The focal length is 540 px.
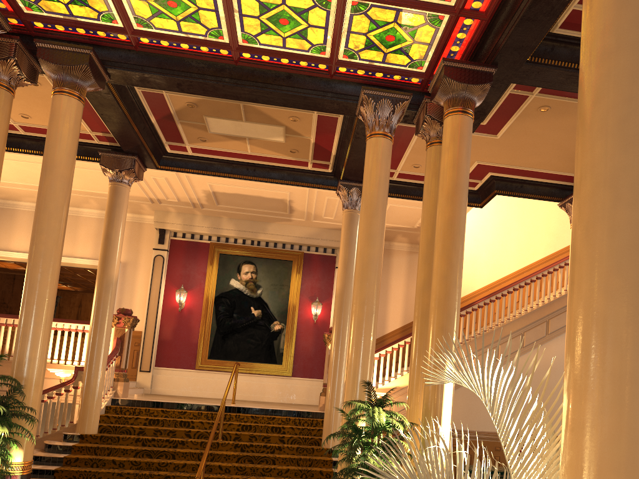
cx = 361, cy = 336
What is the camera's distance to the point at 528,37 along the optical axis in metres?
5.81

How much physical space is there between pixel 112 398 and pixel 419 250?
683 centimetres

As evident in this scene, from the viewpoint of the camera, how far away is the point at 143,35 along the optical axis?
6.65 metres

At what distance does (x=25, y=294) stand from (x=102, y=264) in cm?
335

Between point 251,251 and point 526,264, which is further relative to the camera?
point 526,264

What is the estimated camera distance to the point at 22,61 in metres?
6.63

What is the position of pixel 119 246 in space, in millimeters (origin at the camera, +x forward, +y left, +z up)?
(9723, 4373, 1604)

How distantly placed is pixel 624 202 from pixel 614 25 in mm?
482

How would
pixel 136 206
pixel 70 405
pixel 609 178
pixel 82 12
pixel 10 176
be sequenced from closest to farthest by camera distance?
pixel 609 178
pixel 82 12
pixel 10 176
pixel 136 206
pixel 70 405

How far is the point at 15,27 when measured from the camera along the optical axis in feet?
22.0

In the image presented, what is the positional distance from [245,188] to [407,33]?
6524 millimetres

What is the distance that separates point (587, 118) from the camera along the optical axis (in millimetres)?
1447

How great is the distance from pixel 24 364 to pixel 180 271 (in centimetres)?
858

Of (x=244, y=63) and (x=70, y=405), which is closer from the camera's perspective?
(x=244, y=63)

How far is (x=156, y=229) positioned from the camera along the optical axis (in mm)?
14389

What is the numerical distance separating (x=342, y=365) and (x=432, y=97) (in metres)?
4.92

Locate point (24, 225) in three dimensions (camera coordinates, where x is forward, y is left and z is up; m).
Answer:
(14.35, 8.97, 2.93)

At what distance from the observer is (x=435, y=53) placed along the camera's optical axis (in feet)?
21.7

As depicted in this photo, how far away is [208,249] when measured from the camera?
48.2 feet

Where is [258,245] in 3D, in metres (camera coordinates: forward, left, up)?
(14.92, 2.90, 2.49)

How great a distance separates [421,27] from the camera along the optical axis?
20.4 ft

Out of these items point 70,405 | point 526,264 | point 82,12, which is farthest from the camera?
point 70,405

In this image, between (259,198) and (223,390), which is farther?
(223,390)
